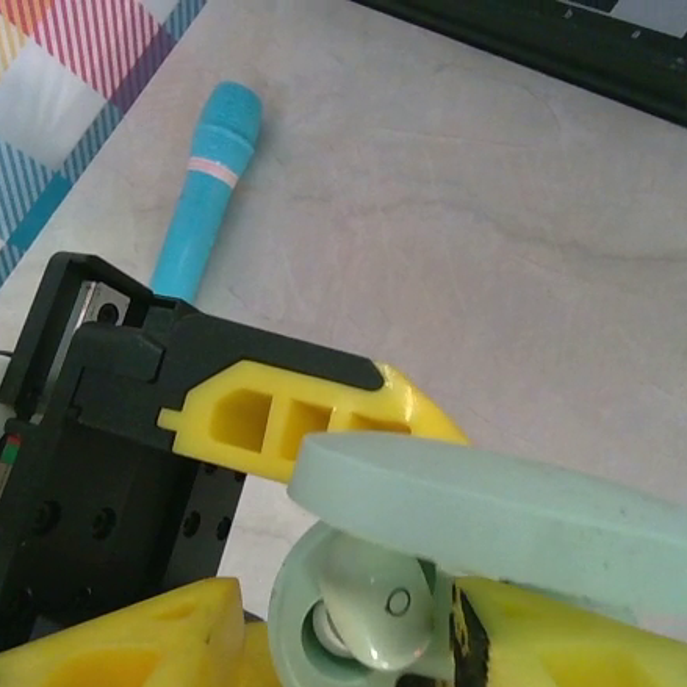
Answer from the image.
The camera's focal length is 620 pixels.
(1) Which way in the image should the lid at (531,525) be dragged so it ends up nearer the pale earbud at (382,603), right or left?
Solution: Left.
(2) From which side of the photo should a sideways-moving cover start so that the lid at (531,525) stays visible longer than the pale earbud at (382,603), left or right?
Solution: Left.
